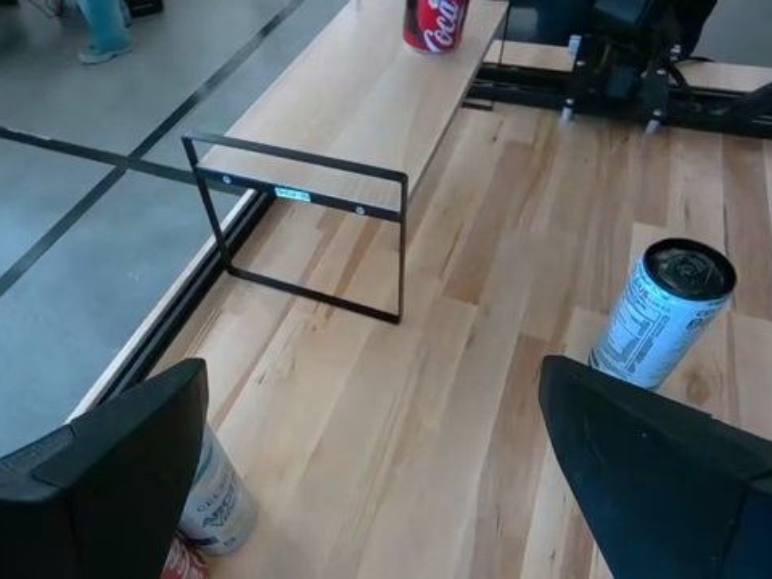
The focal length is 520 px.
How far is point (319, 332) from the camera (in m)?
0.520
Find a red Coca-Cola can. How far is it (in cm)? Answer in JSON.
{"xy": [438, 34], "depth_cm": 54.7}
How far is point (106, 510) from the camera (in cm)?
6.9
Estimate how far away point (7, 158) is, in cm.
227.6
